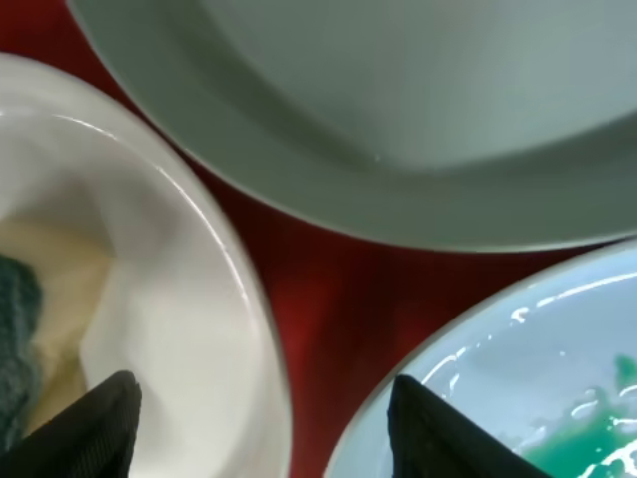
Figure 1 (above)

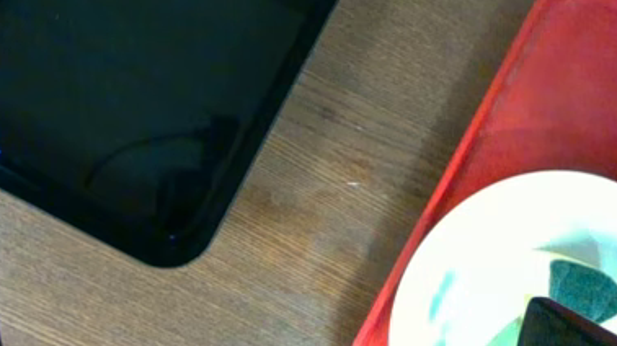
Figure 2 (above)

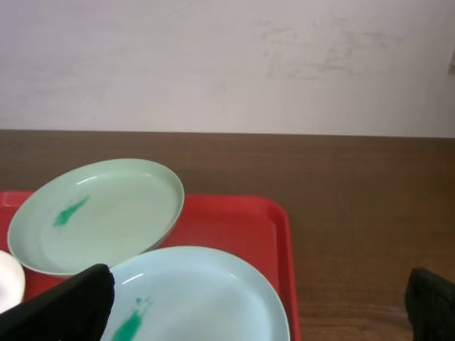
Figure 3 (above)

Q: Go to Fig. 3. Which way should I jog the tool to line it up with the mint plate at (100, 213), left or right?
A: Left.
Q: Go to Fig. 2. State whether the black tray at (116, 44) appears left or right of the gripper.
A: Left.
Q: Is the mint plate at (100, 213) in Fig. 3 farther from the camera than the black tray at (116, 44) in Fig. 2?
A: Yes.
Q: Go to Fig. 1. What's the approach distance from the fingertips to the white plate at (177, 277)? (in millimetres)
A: 44 millimeters.
